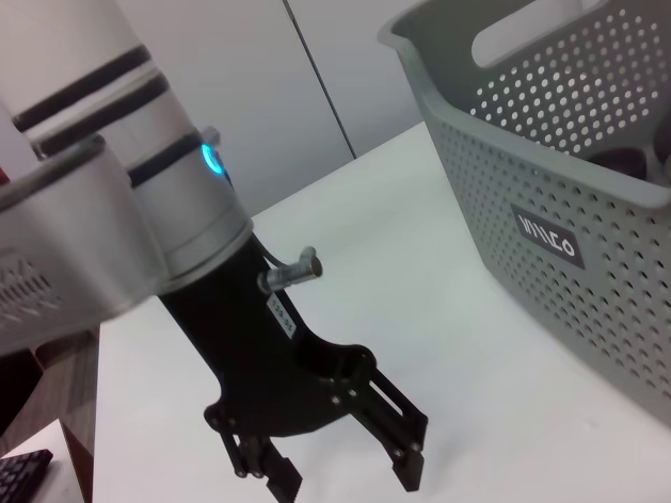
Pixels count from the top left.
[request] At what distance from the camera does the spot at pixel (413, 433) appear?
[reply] About 33.3 centimetres
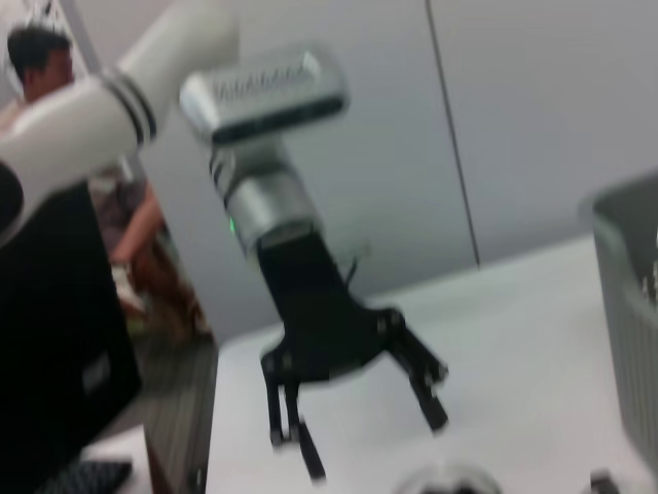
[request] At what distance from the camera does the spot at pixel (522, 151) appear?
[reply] About 78.2 centimetres
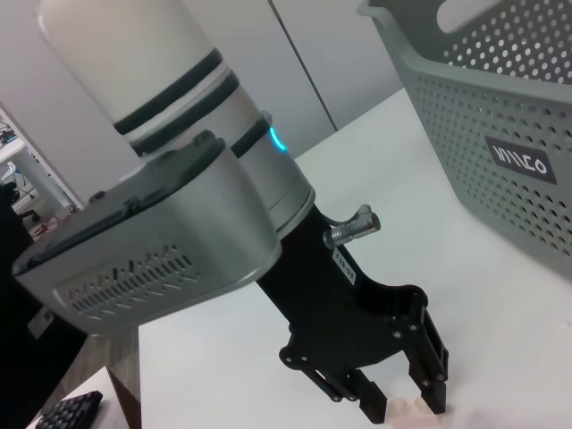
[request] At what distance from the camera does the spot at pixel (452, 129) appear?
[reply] About 38.0 centimetres
